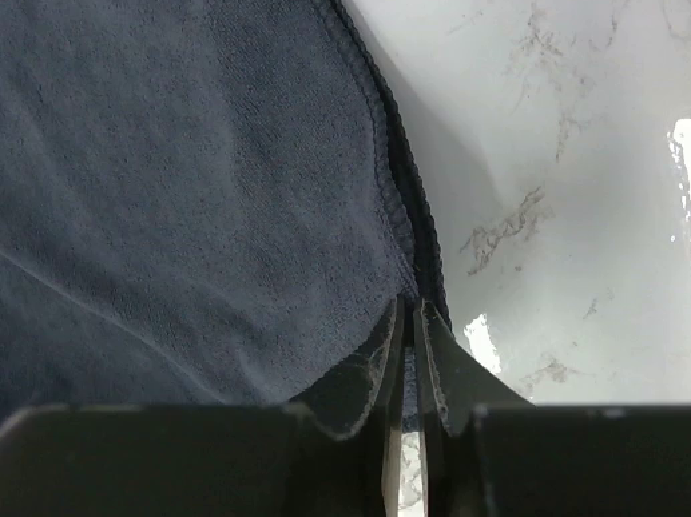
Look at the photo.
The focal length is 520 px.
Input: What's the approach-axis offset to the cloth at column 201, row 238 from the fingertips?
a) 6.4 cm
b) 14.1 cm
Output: a
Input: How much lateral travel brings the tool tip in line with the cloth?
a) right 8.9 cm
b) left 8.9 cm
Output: b
